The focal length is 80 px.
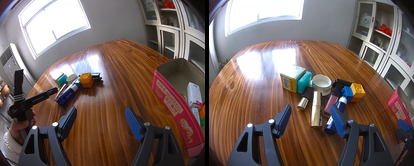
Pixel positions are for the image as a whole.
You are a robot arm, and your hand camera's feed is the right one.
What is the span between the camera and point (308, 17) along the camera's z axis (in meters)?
0.848

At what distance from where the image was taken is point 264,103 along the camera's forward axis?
16.0cm

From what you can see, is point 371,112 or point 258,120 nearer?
point 258,120

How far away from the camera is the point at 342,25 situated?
1.020 meters

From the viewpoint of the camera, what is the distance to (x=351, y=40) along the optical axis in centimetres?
121.6

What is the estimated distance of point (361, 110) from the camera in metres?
0.173

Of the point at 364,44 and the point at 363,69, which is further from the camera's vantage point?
the point at 364,44

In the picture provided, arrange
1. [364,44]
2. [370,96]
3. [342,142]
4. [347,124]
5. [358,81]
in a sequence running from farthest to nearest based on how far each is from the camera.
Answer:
[364,44] → [358,81] → [370,96] → [342,142] → [347,124]

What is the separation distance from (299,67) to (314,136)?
0.163 metres

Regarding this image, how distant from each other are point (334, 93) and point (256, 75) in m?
0.257

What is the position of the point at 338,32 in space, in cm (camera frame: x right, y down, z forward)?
(50.9, -94.2, 111.2)

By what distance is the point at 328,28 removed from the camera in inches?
40.80

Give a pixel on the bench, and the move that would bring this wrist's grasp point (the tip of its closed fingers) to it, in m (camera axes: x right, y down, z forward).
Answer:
(247, 95), offset (-0.171, -0.005, 0.034)

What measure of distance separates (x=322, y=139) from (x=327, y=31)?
1402mm

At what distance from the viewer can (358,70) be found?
1.078 ft

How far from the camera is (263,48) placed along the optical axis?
1.417 feet

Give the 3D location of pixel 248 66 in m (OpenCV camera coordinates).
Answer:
(-0.276, -0.086, 0.265)

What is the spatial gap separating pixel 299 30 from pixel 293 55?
0.929 metres
